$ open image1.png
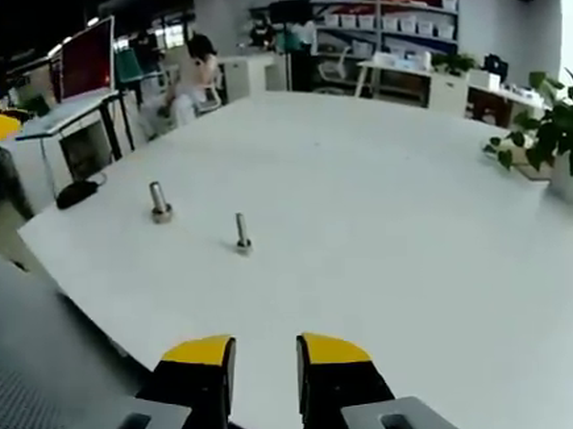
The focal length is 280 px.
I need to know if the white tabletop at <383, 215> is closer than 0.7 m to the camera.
yes
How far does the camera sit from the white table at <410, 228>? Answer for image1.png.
0.40 m
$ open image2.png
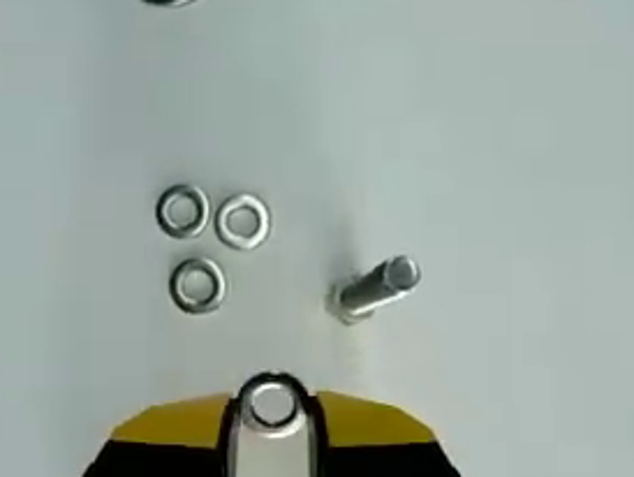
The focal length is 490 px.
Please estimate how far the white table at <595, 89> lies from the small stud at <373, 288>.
0.17 m
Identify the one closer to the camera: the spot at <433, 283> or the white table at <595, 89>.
the spot at <433, 283>
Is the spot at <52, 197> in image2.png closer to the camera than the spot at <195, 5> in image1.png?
yes
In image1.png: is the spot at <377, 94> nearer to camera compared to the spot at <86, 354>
no
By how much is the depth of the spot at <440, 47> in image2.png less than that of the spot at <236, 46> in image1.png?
4.96 m
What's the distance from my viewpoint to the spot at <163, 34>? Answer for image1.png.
4.57 m
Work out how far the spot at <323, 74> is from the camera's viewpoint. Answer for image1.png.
4.21 m
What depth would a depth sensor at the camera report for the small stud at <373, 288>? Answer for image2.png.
0.12 m
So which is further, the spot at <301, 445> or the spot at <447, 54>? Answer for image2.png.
the spot at <447, 54>
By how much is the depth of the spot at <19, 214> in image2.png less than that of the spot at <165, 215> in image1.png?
0.27 m
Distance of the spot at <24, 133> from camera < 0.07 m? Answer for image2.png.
no
